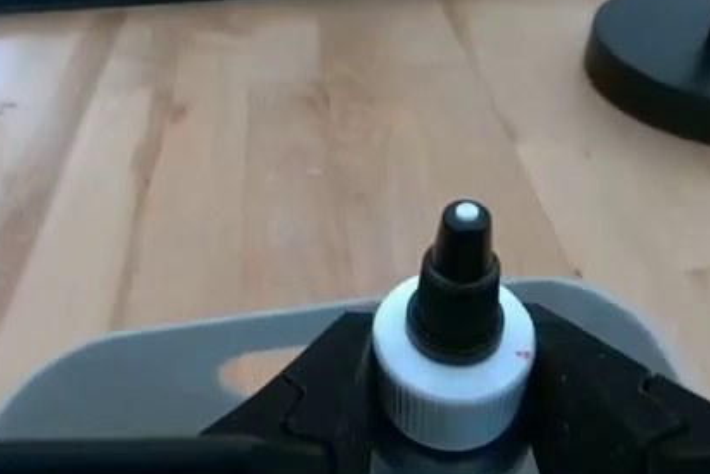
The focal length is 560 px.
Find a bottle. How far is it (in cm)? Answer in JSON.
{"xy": [452, 321], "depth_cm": 8.1}
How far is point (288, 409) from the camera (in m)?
0.065
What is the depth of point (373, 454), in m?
0.095
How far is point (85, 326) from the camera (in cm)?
21.7
